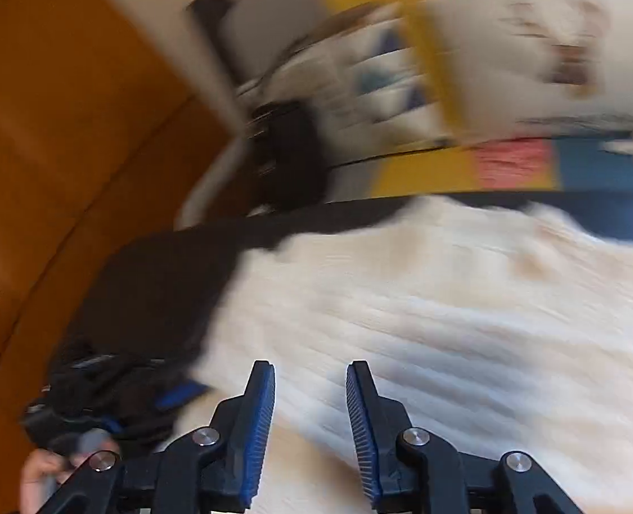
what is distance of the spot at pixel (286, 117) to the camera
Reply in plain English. The estimated depth of the spot at pixel (286, 117) from the camera is 0.703 m.
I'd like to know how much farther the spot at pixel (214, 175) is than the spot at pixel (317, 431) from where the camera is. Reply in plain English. The depth of the spot at pixel (214, 175) exceeds that of the spot at pixel (317, 431) by 0.659 m.
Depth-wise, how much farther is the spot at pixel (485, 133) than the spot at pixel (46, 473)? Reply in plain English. The depth gap between the spot at pixel (46, 473) and the farther spot at pixel (485, 133) is 0.416 m.
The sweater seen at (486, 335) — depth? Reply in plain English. Seen from the camera, the sweater seen at (486, 335) lies at a depth of 0.187 m.
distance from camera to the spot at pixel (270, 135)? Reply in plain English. The z-distance from the camera to the spot at pixel (270, 135) is 0.752 m.
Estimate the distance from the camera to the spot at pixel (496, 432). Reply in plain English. The photo places the spot at pixel (496, 432) at a depth of 0.146 m.
